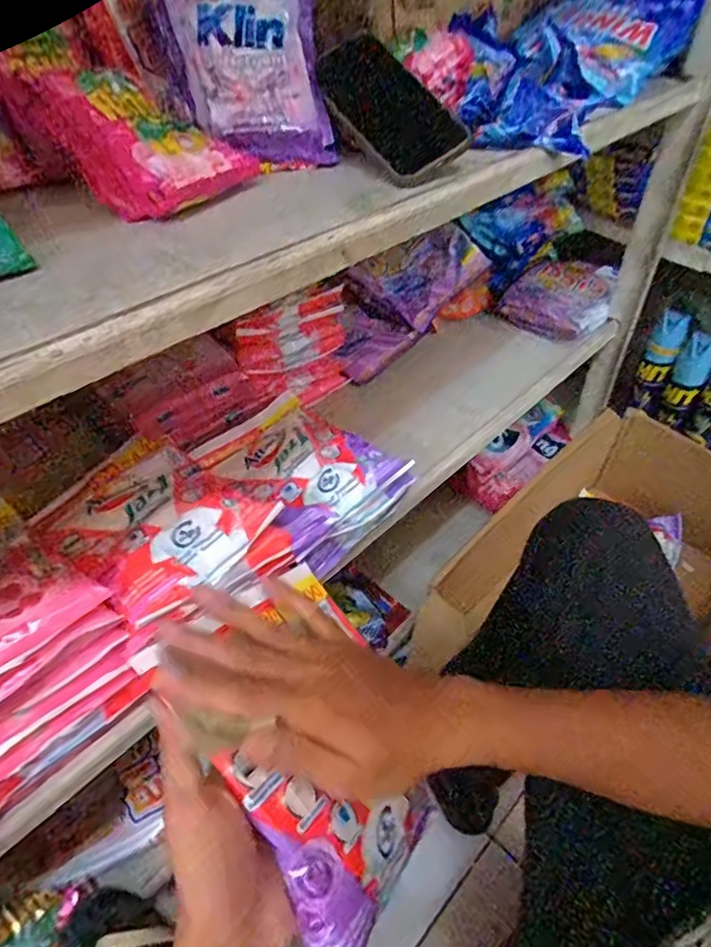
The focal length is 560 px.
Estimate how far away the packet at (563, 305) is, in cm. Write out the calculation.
Edges: (499, 301), (611, 301)
Real size ≈ 19.2 cm
Apparent size = 611 − 499 = 112 px
Distance = focal length × real size ÷ apparent size = 560 × 19.2 ÷ 112 = 96.0 cm
